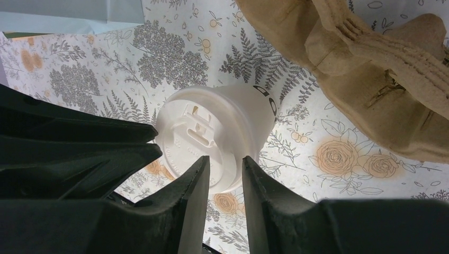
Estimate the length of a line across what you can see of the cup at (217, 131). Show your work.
Real span ≈ 8.0 cm
Edge pixels: (162, 106), (259, 151)
Apparent span = √((259 − 162)² + (151 − 106)²) = 107 px
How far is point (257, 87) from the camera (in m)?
0.249
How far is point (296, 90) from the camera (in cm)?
24.1
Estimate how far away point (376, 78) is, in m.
0.194
